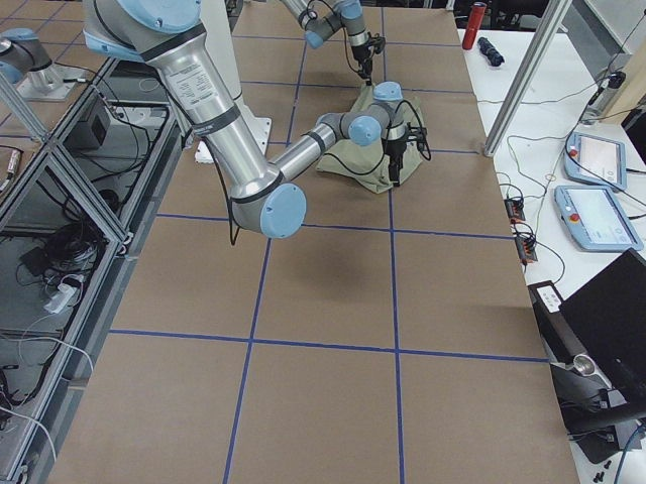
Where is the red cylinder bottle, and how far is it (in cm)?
(476, 16), 195.2 cm
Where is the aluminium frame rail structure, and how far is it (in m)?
(76, 197), 1.764 m
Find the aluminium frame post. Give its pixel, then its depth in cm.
(554, 17), 101.7 cm
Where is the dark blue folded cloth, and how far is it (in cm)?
(491, 51), 202.8 cm
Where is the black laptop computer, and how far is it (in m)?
(604, 321), 0.890 m
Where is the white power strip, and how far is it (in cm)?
(59, 300), 185.7 cm
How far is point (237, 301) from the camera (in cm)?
109.0
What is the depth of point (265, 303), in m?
1.091
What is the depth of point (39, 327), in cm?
180.0
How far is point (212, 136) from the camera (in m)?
0.679
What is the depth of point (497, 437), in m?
0.890
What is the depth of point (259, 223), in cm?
76.6
